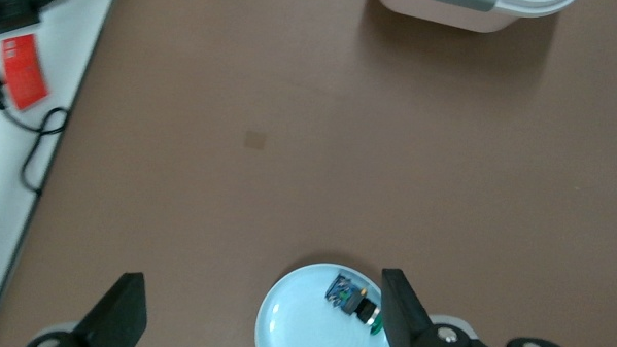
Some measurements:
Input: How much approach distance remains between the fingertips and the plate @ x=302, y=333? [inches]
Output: 13.7
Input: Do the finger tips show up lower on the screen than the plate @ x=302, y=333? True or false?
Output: false
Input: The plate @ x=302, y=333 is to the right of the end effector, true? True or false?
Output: true
